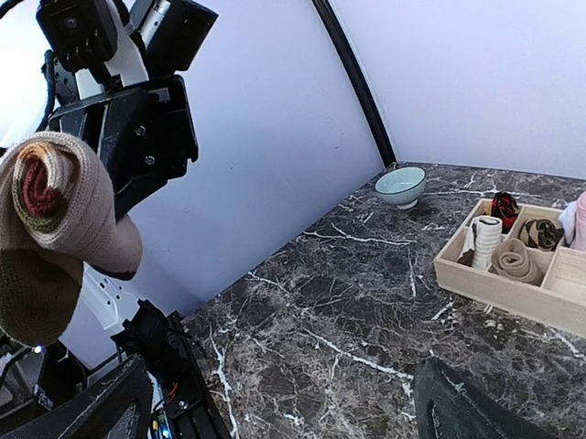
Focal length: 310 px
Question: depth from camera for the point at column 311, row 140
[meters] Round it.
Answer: 0.78 meters from the camera.

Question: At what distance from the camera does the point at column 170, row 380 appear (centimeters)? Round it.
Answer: It's 45 centimeters away.

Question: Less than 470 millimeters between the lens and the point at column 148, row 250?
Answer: nope

